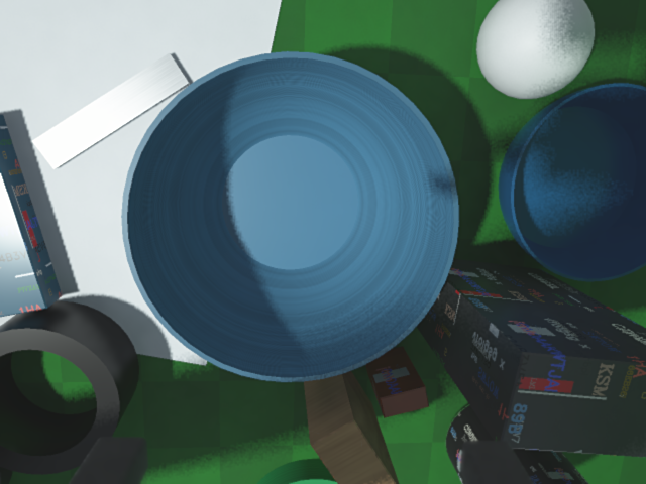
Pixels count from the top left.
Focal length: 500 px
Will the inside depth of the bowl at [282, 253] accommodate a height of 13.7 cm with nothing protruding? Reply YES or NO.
NO

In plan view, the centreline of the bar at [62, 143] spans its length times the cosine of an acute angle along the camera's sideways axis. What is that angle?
31 deg

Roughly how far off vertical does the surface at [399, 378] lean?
0 deg

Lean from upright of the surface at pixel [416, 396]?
89 deg

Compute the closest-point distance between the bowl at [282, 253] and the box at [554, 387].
1.3 cm

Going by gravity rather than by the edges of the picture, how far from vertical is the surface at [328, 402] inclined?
0 deg

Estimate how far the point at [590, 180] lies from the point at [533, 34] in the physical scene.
13.7 cm

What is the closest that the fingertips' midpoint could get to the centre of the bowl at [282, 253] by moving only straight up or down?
0.8 cm

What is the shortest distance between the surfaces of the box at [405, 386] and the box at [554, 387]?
2.7 cm

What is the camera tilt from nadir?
15 deg

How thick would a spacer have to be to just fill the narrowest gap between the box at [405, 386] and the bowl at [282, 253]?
4.5 cm

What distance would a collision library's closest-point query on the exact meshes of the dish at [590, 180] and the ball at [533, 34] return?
0.6 cm

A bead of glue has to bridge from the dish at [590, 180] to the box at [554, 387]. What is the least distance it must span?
0.5 cm

